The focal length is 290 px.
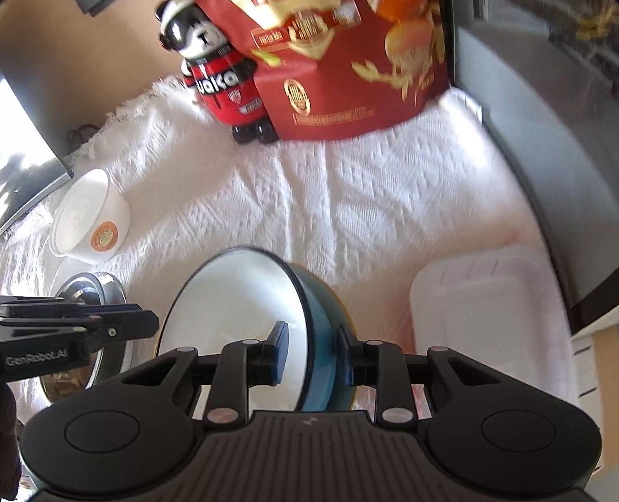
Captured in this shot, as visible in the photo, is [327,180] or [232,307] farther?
[327,180]

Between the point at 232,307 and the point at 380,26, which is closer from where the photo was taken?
the point at 232,307

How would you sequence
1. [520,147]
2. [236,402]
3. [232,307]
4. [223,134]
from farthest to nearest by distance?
1. [223,134]
2. [520,147]
3. [232,307]
4. [236,402]

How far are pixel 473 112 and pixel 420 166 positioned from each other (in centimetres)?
9.9

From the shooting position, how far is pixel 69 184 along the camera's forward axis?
0.416 meters

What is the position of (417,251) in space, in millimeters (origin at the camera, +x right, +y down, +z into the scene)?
(97, 1, 253)

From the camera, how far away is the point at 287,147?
0.377 m

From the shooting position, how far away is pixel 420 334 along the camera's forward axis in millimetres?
212

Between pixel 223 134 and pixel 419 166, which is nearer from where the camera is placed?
pixel 419 166

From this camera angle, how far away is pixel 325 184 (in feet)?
1.055

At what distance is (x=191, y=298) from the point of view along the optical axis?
6.27 inches

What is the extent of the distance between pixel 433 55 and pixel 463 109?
3.21 inches

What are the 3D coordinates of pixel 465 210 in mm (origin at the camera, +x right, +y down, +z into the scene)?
(150, -39, 256)

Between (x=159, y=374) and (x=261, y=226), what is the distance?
252mm

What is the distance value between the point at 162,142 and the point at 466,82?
1.479ft

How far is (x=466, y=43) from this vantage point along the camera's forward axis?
24.6cm

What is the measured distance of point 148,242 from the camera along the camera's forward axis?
0.360m

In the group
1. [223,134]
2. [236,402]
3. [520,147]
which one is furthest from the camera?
[223,134]

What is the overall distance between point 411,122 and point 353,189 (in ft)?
0.431

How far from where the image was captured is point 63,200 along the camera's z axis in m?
0.358

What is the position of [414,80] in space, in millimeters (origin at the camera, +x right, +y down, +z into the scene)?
(126, -205, 297)

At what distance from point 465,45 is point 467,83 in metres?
0.052

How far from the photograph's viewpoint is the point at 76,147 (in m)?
0.466
